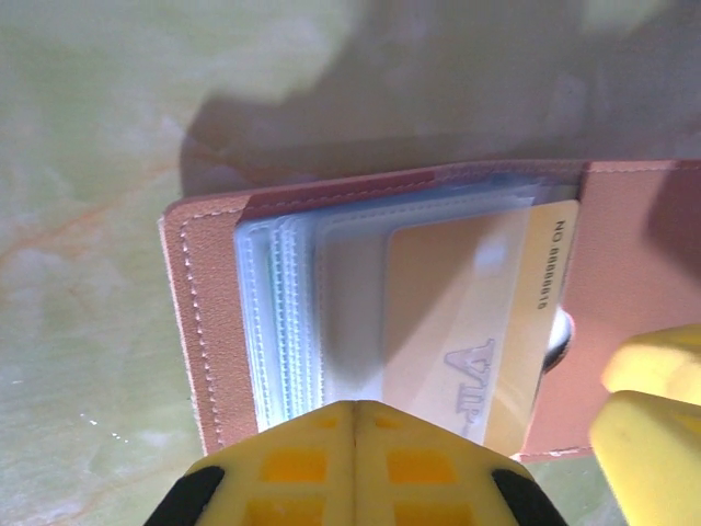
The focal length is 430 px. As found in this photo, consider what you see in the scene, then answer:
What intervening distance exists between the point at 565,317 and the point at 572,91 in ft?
0.20

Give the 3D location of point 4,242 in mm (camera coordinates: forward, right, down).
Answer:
(70, -57, -3)

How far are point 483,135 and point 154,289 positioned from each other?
0.08 m

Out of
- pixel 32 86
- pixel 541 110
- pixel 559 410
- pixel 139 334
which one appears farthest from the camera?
pixel 559 410

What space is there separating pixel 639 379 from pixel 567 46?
3.33 inches

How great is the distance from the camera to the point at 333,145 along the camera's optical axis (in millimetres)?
89

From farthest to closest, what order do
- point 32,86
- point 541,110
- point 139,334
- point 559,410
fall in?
point 559,410 → point 541,110 → point 139,334 → point 32,86

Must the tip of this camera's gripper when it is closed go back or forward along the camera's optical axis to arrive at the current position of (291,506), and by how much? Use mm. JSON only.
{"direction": "back", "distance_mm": 37}

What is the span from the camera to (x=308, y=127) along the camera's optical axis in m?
0.09

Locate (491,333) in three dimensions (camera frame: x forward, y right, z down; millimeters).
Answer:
(108, 35, 18)

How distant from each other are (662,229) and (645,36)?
0.172 feet

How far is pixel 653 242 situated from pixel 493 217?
6.0cm

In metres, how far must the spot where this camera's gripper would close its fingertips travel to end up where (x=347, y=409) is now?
0.01

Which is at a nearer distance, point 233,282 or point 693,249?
point 233,282

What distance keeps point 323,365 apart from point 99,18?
0.237ft

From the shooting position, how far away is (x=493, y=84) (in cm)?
10.0

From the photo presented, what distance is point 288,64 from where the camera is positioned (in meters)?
0.08

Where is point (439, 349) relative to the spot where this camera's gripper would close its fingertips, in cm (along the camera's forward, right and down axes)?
(0.8, 2.0, -0.9)

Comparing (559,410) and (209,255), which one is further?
(559,410)

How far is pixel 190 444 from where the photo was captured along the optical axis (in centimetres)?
10.1

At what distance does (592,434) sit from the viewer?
3.69 inches

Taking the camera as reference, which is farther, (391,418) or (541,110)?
(541,110)

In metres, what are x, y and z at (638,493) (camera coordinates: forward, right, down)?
(0.083, 0.056, 0.045)

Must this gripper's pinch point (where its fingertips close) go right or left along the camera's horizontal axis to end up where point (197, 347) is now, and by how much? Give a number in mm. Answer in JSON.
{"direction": "left", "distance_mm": 32}

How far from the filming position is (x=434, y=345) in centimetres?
10.2

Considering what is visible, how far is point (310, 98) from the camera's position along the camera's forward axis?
0.08 meters

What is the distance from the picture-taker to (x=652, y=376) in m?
0.10
